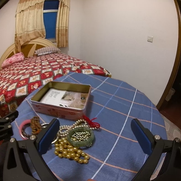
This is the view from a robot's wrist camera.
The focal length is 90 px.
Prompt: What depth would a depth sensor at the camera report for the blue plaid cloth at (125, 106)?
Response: 31.2 centimetres

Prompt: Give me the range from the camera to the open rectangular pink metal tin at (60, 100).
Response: 32.6 centimetres

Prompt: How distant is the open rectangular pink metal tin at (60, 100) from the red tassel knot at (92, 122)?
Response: 16.9 centimetres

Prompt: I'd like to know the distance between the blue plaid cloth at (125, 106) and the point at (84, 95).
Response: 17.3 centimetres

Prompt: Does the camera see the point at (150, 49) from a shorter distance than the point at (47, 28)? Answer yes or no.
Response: Yes

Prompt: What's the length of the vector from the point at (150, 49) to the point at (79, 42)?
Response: 206.9 centimetres

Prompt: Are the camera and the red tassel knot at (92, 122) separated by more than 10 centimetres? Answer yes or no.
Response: Yes

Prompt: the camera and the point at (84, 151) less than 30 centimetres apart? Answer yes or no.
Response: Yes

